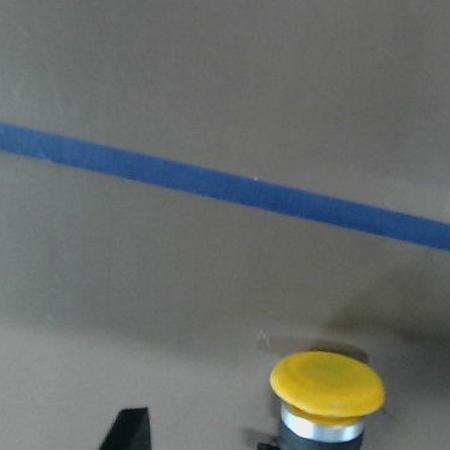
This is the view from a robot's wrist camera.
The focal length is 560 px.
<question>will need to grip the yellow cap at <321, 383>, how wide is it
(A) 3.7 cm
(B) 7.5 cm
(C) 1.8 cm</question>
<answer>(A)</answer>
